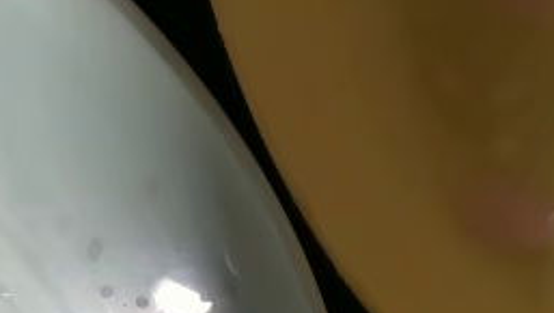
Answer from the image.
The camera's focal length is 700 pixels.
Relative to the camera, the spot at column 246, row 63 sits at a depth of eight centimetres.
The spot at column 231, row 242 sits ten centimetres from the camera.
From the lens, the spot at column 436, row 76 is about eight centimetres away.
